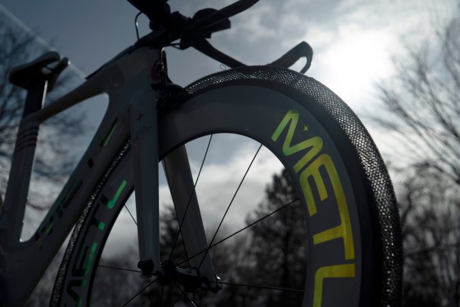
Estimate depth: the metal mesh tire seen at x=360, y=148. 0.97m
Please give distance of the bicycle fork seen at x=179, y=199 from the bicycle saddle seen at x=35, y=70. 0.75m
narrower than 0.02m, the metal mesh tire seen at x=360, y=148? no
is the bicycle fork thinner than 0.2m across yes
